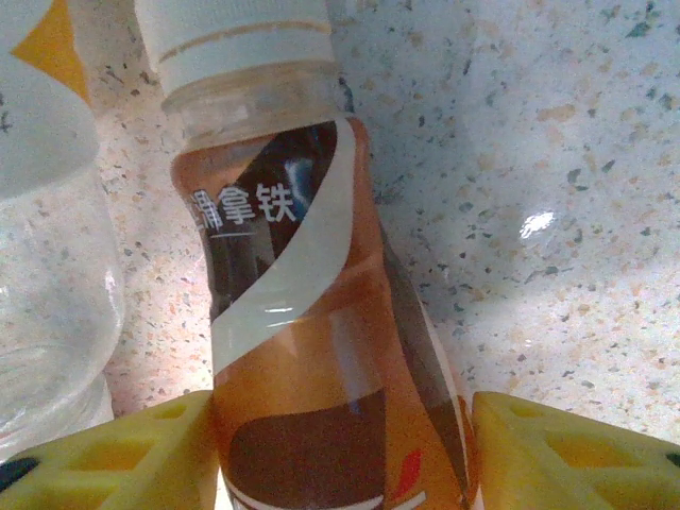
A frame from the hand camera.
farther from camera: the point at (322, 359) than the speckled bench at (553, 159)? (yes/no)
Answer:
No.
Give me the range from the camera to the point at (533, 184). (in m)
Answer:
0.094 meters.
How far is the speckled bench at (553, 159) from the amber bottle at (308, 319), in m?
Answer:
0.065 meters.
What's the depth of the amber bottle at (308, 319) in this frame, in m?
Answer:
0.069 meters.
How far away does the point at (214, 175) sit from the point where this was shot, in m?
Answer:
0.067 meters.
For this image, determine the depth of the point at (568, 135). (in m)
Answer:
0.088 meters.
